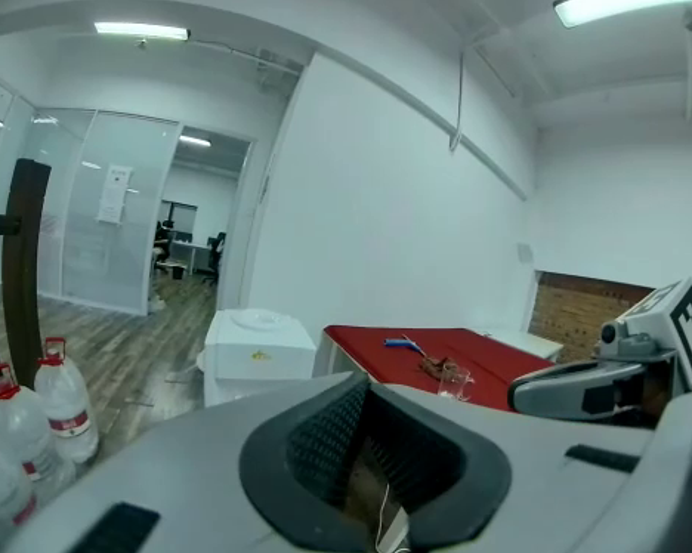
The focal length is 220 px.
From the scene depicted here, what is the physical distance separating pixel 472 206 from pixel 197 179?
5563 mm

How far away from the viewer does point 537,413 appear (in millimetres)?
104

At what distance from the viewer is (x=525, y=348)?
1.294 metres

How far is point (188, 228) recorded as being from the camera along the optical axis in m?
4.636

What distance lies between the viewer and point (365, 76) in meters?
1.007

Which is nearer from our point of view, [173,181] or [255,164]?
[255,164]

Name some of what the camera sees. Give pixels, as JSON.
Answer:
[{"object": "sheet", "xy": [114, 194]}, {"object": "glass wall", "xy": [56, 224]}]

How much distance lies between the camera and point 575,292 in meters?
1.559

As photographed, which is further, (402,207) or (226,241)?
(226,241)

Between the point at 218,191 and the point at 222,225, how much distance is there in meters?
0.800

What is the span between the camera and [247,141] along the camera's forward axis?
240.8 cm

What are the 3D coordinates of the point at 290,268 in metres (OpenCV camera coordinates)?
(-0.247, -0.037, 0.990)

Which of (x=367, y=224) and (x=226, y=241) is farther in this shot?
(x=226, y=241)

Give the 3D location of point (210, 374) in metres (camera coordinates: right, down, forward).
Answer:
(-0.340, 0.241, 0.492)

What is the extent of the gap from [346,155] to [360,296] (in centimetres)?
71.2

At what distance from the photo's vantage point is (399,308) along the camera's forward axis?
1271 millimetres

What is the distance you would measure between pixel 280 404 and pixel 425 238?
4.409ft

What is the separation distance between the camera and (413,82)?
43.22 inches
